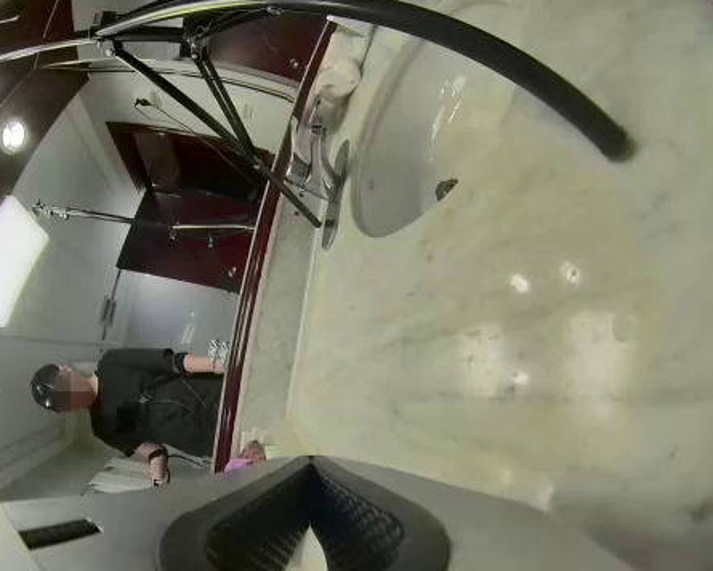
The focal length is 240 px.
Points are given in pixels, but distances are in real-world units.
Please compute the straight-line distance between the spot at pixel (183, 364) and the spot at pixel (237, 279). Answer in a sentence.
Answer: The estimated distance from the spot at pixel (237, 279) to the spot at pixel (183, 364) is 900 millimetres.
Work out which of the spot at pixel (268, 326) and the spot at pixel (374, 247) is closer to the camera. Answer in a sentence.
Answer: In this photo, of the spot at pixel (268, 326) and the spot at pixel (374, 247), the one closer to the camera is the spot at pixel (374, 247).
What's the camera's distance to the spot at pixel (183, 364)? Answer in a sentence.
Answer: Seen from the camera, the spot at pixel (183, 364) lies at a depth of 849 millimetres.
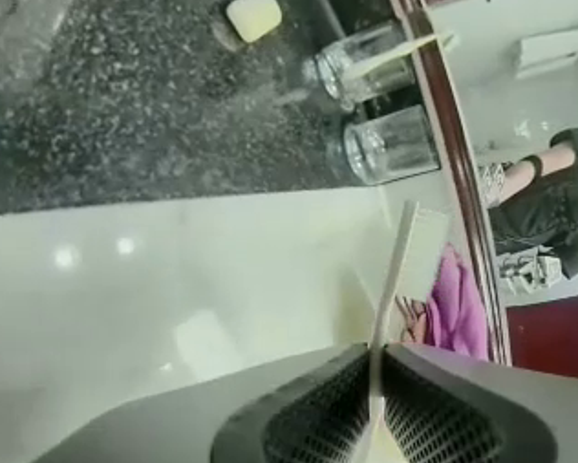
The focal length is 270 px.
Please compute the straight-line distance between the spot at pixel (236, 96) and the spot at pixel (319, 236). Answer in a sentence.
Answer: The estimated distance from the spot at pixel (319, 236) to the spot at pixel (236, 96) is 124 millimetres.
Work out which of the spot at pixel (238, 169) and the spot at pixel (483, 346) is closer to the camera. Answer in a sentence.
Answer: In this photo, of the spot at pixel (238, 169) and the spot at pixel (483, 346), the one closer to the camera is the spot at pixel (238, 169).
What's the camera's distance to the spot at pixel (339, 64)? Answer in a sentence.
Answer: Seen from the camera, the spot at pixel (339, 64) lies at a depth of 269 millimetres.
